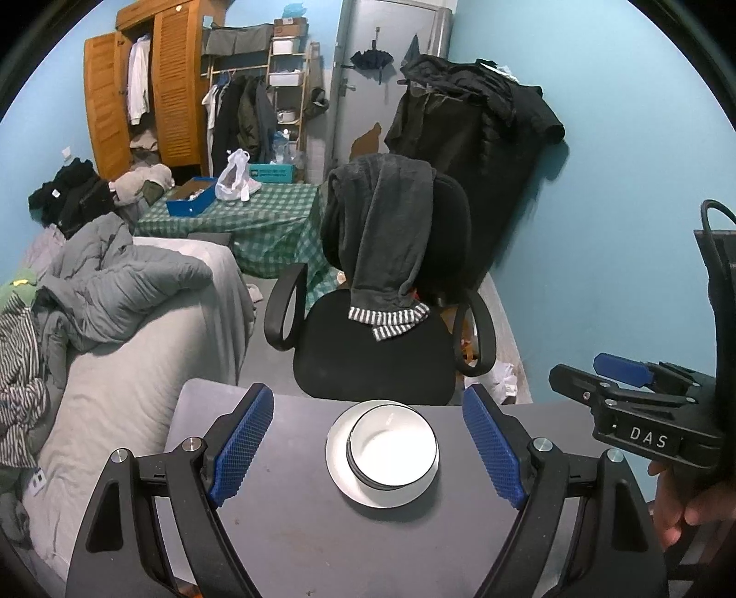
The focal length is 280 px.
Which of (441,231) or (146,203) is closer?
(441,231)

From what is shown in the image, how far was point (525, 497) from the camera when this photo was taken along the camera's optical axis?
0.203 ft

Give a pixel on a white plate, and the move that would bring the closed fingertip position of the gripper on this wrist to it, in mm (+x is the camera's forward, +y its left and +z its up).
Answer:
[338,465], offset (241, 42, -193)

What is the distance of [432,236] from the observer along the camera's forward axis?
0.808 m

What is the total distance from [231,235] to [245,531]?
141.2cm

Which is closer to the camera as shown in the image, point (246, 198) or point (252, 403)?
point (252, 403)

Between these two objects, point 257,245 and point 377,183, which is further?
point 257,245

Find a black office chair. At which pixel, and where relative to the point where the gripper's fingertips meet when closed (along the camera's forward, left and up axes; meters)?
(373, 359), offset (0.663, -0.016, -0.104)

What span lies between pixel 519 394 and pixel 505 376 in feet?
0.322

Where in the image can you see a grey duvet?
[115, 285]

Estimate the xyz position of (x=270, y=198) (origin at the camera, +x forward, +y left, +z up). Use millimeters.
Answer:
(1488, 562, 652)

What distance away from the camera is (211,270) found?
0.889 meters

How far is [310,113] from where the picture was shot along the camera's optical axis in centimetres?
166.6

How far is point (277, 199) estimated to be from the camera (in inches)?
58.49

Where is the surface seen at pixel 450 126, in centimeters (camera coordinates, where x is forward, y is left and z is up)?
(74.3, -26.6, 58.9)

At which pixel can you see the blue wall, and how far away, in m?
(598, 230), 0.564 m

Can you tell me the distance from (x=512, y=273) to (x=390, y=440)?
0.942 meters

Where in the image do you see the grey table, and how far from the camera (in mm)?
(276, 529), 312 mm

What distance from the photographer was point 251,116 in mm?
1433

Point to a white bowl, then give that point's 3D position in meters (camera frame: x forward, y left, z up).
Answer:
(391, 449), at (0.320, -0.030, -0.171)

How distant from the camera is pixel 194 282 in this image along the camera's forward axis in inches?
32.34

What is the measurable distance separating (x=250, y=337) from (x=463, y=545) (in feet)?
4.114

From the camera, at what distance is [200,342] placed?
33.77 inches
